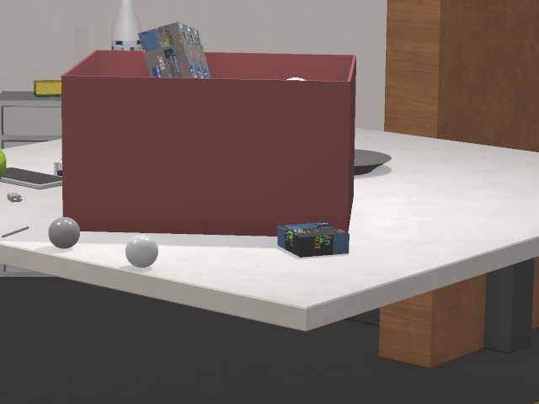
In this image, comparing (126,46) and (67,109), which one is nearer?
(67,109)

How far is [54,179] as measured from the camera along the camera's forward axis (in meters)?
3.035

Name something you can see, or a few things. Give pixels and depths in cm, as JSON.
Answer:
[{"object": "ball", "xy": [141, 251], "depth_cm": 246.6}, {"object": "box", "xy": [313, 239], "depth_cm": 255.9}]

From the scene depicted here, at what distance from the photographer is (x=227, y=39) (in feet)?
18.795

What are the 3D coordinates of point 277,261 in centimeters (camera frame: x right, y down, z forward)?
(1.1, 7.8, 253.4)

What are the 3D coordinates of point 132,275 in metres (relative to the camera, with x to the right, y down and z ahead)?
(-0.176, 0.095, 2.471)

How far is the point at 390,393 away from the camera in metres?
3.998

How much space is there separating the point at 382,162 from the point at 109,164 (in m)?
0.612

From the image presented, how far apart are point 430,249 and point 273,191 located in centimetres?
23.5

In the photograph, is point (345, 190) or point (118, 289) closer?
point (118, 289)

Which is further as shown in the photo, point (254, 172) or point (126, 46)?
point (126, 46)

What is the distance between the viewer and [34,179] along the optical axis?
3033 millimetres

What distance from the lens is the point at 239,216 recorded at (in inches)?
105.55

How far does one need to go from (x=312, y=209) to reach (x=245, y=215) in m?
0.093

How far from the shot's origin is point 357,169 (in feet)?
10.250

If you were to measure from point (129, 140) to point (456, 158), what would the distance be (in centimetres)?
82.1

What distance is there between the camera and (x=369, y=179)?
122.42 inches

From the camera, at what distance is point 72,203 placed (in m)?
2.694
